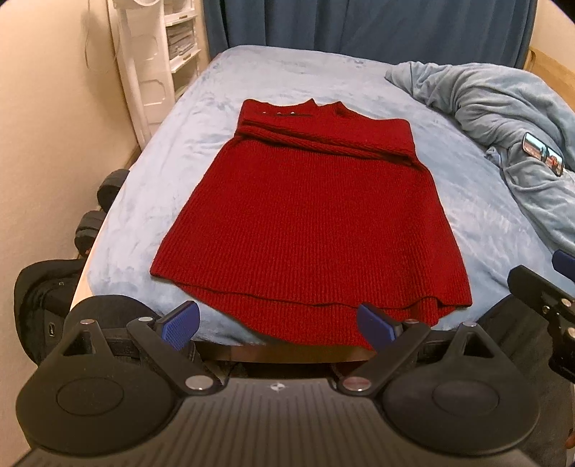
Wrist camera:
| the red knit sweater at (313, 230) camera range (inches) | 16.5 |
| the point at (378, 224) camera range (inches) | 17.1 |
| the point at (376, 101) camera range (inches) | 32.4 |
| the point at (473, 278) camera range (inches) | 15.4 |
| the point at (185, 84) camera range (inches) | 48.8 |
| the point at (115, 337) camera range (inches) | 3.1 |
